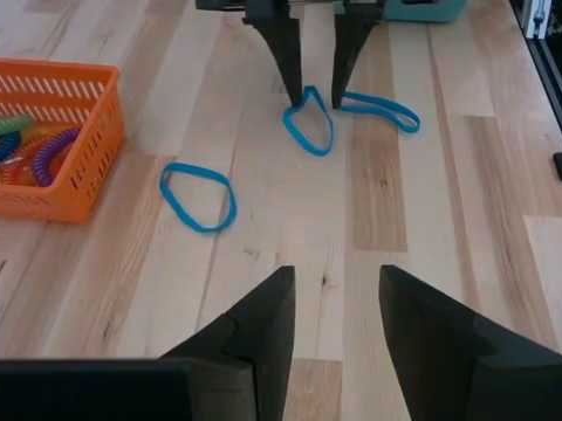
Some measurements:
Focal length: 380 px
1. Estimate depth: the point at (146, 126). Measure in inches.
13.0 inches
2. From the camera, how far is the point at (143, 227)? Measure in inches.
10.8 inches
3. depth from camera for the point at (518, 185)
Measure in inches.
11.1 inches
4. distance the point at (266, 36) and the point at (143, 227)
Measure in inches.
6.7 inches
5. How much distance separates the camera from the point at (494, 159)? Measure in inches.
11.6 inches
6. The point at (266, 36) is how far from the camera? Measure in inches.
11.5 inches
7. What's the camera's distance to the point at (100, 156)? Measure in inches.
11.0 inches
